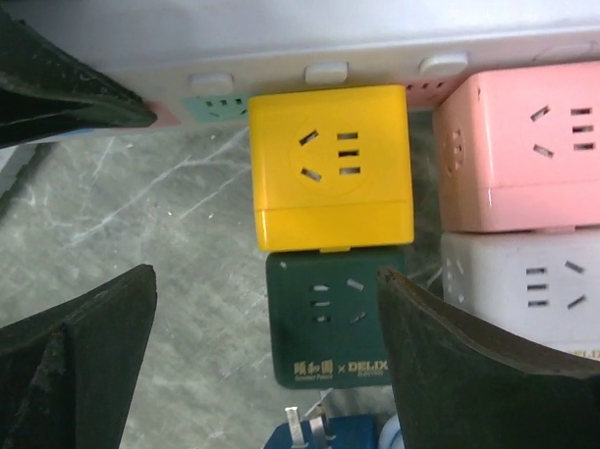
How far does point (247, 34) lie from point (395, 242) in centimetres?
8.8

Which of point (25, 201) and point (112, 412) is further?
point (25, 201)

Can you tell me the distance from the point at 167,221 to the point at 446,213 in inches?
6.83

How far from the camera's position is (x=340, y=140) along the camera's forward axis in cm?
15.7

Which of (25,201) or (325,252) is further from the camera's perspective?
(25,201)

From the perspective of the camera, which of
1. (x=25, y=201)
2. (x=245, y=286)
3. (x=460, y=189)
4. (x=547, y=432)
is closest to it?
(x=547, y=432)

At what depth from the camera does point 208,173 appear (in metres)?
0.269

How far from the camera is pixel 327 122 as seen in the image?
0.157 meters

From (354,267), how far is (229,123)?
0.087 metres

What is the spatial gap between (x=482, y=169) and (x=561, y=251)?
0.042 metres

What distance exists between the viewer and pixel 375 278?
6.64 inches

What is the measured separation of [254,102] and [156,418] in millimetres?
231

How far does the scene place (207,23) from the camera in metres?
0.137

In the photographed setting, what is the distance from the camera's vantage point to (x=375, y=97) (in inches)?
6.18

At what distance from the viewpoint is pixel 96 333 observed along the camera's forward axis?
10.1cm

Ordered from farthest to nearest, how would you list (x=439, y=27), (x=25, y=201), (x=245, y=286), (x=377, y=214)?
(x=25, y=201), (x=245, y=286), (x=377, y=214), (x=439, y=27)

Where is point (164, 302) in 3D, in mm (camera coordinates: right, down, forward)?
(-90, 52, 280)

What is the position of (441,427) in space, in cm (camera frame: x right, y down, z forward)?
(3.0, 4.3, 9.0)

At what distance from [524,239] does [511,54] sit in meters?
0.067

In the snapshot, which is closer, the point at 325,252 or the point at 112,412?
the point at 112,412

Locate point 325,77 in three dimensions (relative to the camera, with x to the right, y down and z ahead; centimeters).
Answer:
(0.9, -5.2, 15.1)

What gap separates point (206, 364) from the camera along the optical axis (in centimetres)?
27.3

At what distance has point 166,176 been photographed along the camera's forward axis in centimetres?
27.7
